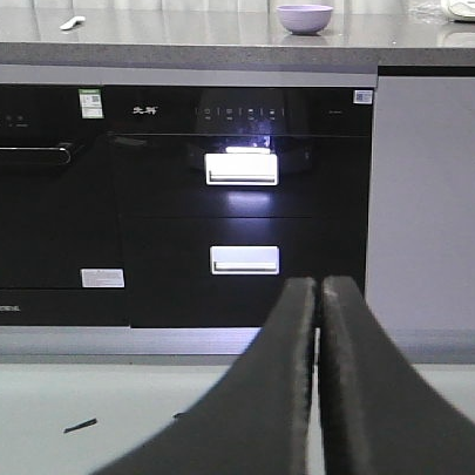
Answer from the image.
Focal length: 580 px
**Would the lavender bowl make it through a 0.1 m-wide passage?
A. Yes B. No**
A

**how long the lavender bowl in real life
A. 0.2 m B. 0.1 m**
B

